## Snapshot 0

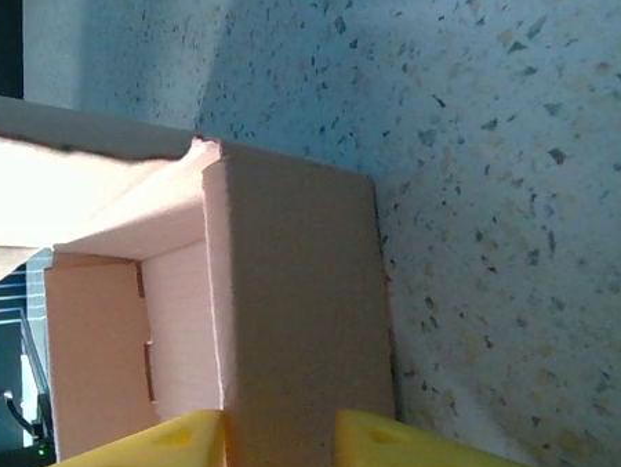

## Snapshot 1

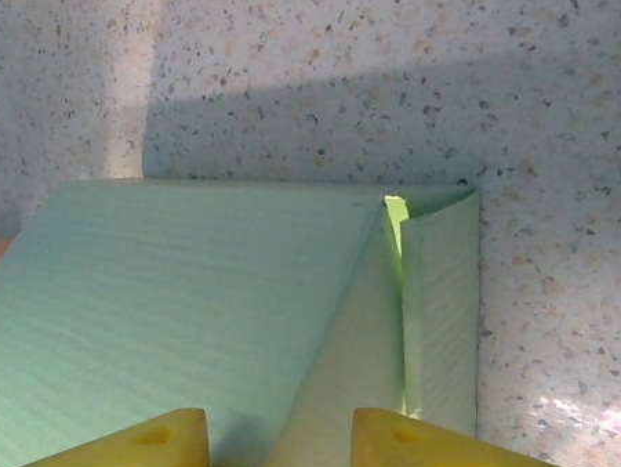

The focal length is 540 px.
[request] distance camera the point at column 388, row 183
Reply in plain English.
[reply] The camera is separated from the point at column 388, row 183 by 16.1 cm.
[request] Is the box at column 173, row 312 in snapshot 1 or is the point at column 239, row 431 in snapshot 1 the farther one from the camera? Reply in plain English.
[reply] Comparing the box at column 173, row 312 in snapshot 1 with the point at column 239, row 431 in snapshot 1, the object at greater depth is the box at column 173, row 312 in snapshot 1.
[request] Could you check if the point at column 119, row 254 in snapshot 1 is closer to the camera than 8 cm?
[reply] No.
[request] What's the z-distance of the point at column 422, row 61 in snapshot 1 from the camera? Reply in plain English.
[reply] The picture puts the point at column 422, row 61 in snapshot 1 at a depth of 14.7 cm.
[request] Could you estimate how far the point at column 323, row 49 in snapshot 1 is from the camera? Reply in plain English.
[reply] The camera sees the point at column 323, row 49 in snapshot 1 at a depth of 16.5 cm.
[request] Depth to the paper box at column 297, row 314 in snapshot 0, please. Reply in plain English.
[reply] Looking through the camera, the paper box at column 297, row 314 in snapshot 0 is about 10.0 cm away.
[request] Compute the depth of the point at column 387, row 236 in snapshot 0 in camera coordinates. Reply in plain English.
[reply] From the lens, the point at column 387, row 236 in snapshot 0 is about 12.0 cm away.
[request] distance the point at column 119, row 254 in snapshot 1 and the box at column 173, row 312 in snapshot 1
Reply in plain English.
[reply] The distance from the point at column 119, row 254 in snapshot 1 to the box at column 173, row 312 in snapshot 1 is 3.5 cm.
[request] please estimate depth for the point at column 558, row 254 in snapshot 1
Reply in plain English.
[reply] The depth at the point at column 558, row 254 in snapshot 1 is 13.7 cm.
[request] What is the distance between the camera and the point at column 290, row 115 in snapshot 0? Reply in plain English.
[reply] From the lens, the point at column 290, row 115 in snapshot 0 is about 14.9 cm away.
